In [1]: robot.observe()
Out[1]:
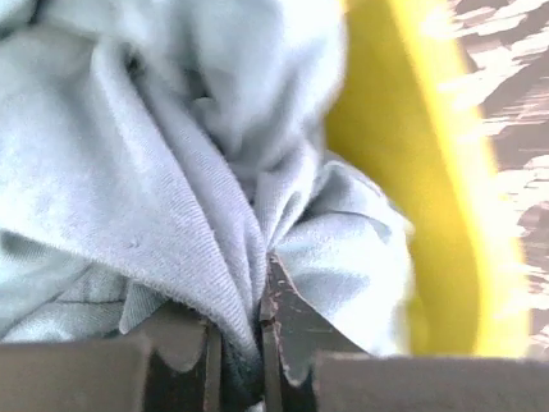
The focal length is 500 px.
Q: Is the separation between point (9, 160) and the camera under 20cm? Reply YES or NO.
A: YES
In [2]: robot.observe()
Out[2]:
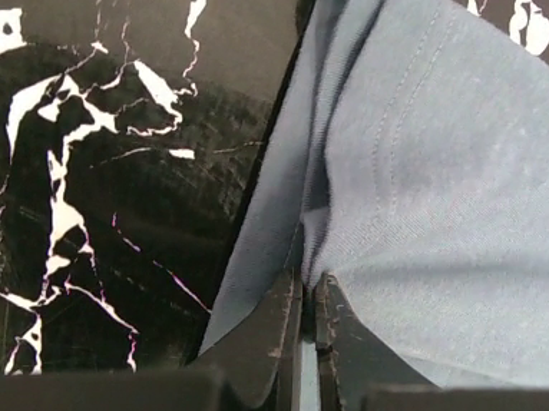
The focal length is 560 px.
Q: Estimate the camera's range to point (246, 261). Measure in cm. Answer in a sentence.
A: Point (246, 261) sits about 14.8cm away.
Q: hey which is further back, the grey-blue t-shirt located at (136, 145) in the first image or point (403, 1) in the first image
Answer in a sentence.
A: Point (403, 1) in the first image is the farther one.
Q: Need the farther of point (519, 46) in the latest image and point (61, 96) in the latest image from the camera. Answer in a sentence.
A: Point (519, 46) in the latest image is the more distant one.
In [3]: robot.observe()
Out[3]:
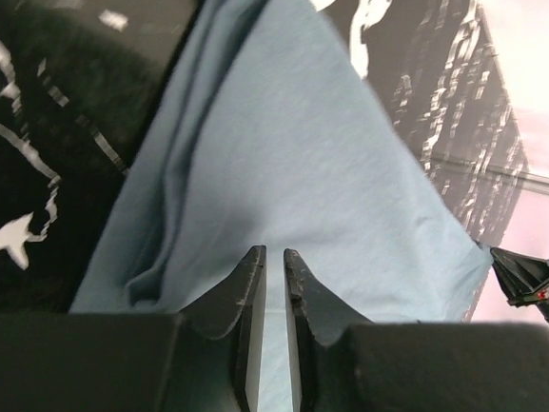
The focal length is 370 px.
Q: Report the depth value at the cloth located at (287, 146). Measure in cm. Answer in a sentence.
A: It's roughly 15.7cm from the lens.
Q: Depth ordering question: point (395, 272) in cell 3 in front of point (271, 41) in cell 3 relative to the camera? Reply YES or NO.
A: NO
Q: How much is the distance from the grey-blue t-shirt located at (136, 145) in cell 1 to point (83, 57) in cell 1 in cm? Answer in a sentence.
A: I'd say 4.2cm.
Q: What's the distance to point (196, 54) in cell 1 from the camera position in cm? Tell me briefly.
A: Maybe 13.9cm.
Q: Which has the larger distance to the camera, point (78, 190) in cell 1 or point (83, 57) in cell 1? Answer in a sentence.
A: Point (83, 57) in cell 1 is more distant.
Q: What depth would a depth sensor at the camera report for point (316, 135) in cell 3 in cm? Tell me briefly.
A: Maybe 16.7cm.
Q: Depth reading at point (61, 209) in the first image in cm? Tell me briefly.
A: About 10.7cm from the camera.
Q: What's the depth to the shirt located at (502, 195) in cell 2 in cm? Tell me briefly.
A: Somewhere near 18.1cm.
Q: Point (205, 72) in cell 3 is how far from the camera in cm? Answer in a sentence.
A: I'd estimate 11.9cm.
